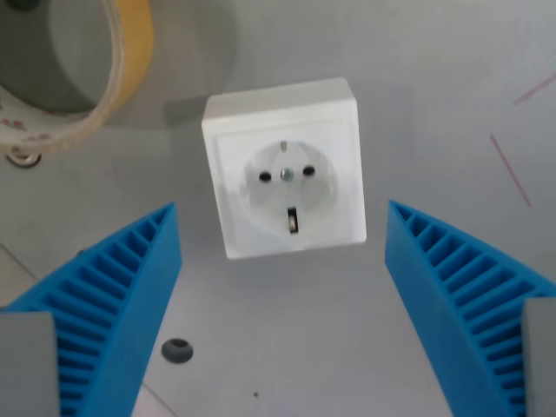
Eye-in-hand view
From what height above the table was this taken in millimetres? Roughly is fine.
247 mm

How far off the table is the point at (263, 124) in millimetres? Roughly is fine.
48 mm

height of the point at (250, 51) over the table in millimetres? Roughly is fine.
0 mm

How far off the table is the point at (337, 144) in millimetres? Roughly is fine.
49 mm

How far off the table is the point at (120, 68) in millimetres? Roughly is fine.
51 mm

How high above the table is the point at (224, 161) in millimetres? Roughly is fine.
48 mm

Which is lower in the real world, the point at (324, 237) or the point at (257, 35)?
The point at (257, 35)

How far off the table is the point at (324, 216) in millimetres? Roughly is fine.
48 mm

